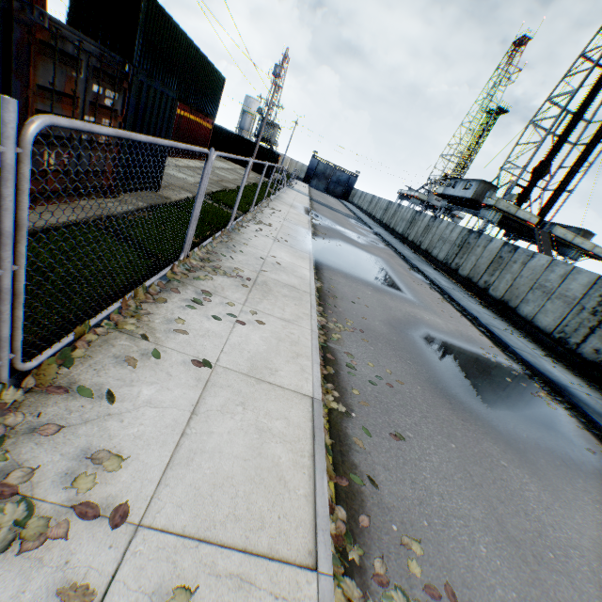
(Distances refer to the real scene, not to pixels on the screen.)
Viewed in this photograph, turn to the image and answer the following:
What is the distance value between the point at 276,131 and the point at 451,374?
4427 cm

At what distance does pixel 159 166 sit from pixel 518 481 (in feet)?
38.0

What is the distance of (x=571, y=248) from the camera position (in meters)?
28.9

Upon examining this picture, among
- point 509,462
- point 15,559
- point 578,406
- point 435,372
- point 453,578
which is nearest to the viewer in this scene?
point 15,559

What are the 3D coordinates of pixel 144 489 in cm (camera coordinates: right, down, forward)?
(-118, 142, 227)

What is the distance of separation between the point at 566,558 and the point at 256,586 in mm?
3932

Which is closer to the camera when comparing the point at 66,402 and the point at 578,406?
the point at 66,402

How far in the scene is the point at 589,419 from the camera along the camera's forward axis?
25.0 feet

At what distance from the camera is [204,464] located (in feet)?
8.60

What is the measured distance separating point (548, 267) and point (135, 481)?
17.4 metres

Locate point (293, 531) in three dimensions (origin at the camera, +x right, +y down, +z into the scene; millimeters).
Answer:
(-57, 1861, 2426)

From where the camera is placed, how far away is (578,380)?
33.6 ft

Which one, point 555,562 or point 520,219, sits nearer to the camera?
point 555,562

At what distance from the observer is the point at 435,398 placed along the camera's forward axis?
569 centimetres

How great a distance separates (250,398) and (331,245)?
1239 cm

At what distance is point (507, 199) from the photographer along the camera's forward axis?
23.2 metres

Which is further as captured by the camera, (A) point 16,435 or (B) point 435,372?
(B) point 435,372

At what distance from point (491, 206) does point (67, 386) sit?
32888mm

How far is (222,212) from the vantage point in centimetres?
1127

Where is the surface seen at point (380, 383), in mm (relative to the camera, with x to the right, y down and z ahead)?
(1417, 1468, 5367)

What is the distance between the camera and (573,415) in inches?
305

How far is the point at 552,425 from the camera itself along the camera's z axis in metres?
6.70

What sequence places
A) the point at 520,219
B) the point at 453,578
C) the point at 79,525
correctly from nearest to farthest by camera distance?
the point at 79,525 < the point at 453,578 < the point at 520,219
